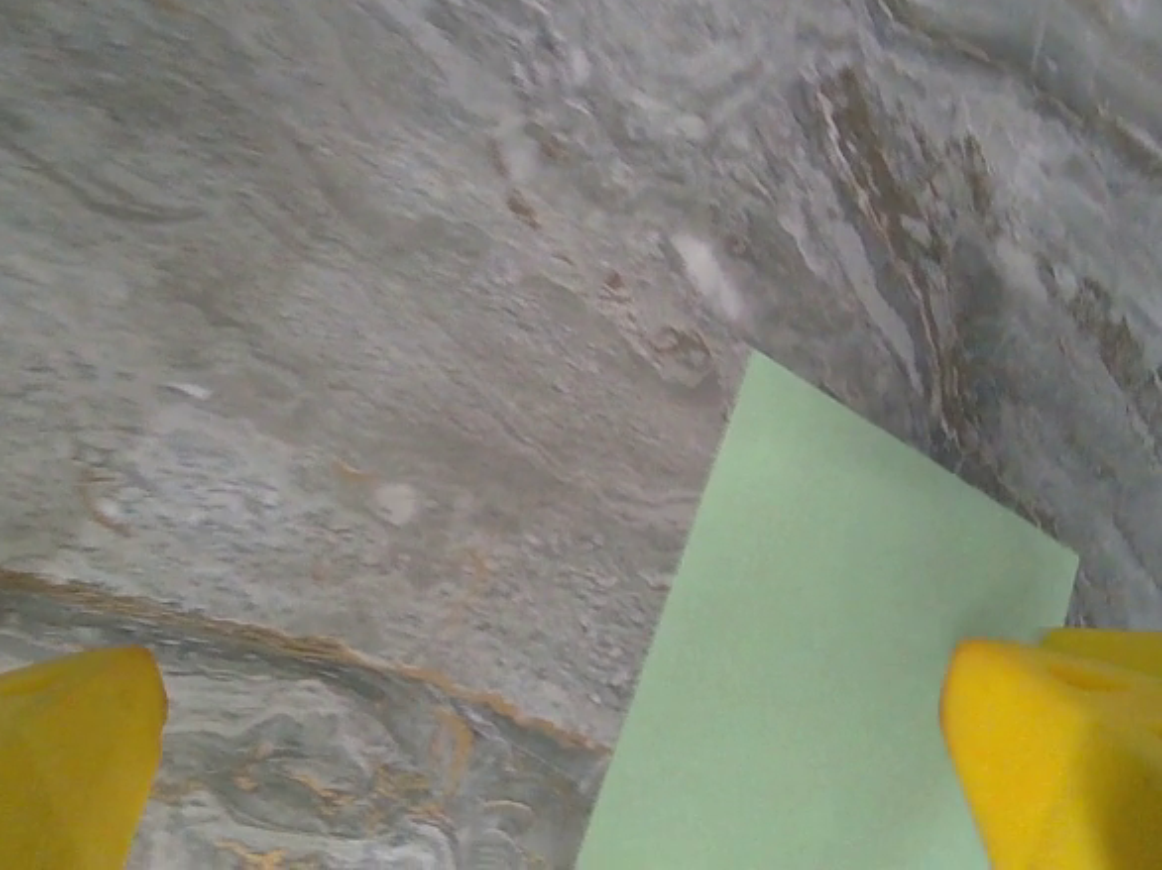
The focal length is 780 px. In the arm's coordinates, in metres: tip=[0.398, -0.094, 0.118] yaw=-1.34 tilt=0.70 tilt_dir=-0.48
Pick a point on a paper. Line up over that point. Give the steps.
Paper: pixel (780, 746)
Going straight down, the gripper lands at: (340, 570)
Offset right in the image ≈ 0.139 m
Offset up in the image ≈ -0.067 m
Image right, in the arm's axes = (cos(yaw), sin(yaw)) = (cos(-1.34), sin(-1.34)) = (0.229, -0.973)
Image up, in the arm's axes = (-sin(yaw), cos(yaw)) = (0.973, 0.229)
Move = offset right × image right + offset up × image up = 0.139 × (0.229, -0.973) + (-0.067) × (0.973, 0.229) = (-0.033, -0.151) m
Target = tip + move = (0.398, -0.094) + (-0.033, -0.151) = (0.365, -0.245) m
Distance to move = √((-0.033)² + (-0.151)²) = 0.155 m
Lined up before the move (within 0.02 m)? 0.155 ≥ 0.02, so no
